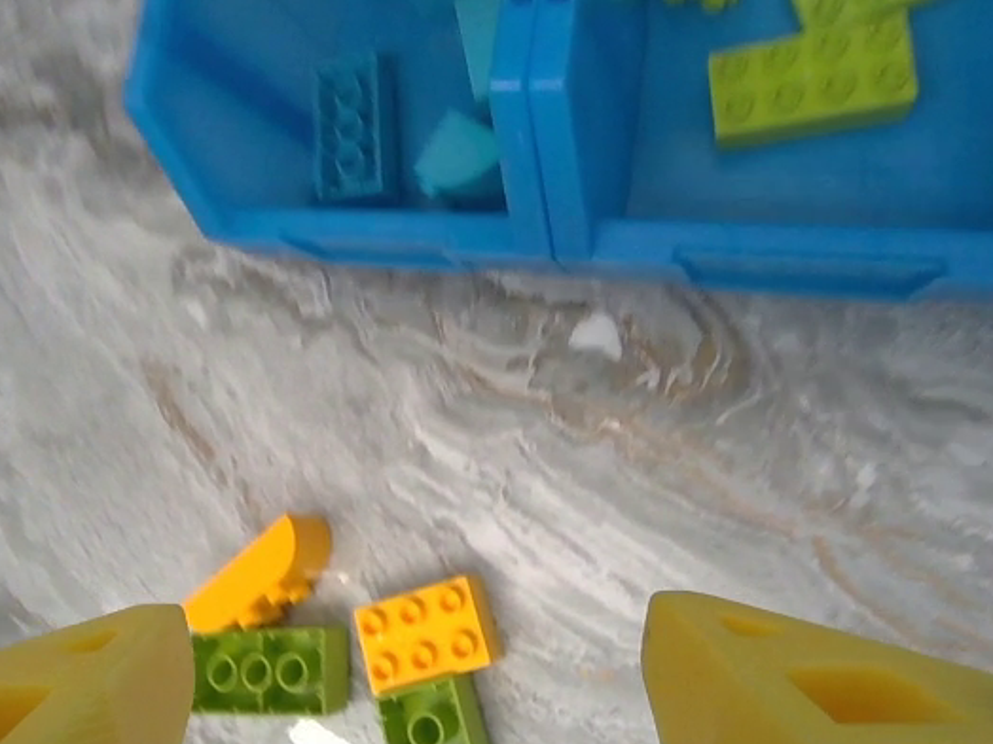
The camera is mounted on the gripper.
A person faces the camera. To push the orange sloped brick at [258, 572] toward the orange six-stud brick at [425, 633], which way should they slide it, their left or right?
(a) right (b) left
(b)
Pulling the orange sloped brick at [258, 572] to centre it in the picture: is the leading edge its left or right side?
(a) left (b) right
(b)
If the photo is trimmed a little at a time from the bottom, which of the small lime brick at [434, 731] or the orange sloped brick at [258, 572] gets cut off first?
(a) the orange sloped brick (b) the small lime brick
(b)
To push the lime three-stud brick at [270, 671] toward the gripper, which side of it should your hand go on, right or left, as seen from the camera?
(a) right (b) left
(b)
If the lime three-stud brick at [270, 671] should be pushed away from the small lime brick at [434, 731], do the fingers go on its right or left side in the camera image?
(a) left (b) right
(b)
